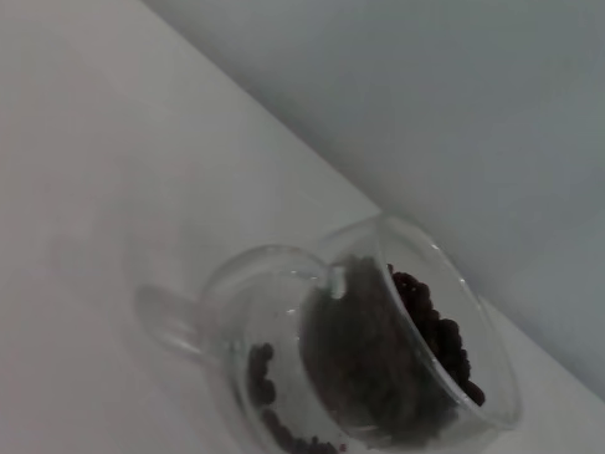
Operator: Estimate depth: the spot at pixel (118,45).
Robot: ~36.4 cm
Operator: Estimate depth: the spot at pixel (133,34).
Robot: ~38.4 cm
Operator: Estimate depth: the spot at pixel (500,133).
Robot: ~50.7 cm
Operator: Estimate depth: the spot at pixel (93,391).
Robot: ~22.7 cm
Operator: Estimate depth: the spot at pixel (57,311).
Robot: ~23.4 cm
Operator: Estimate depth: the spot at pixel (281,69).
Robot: ~46.4 cm
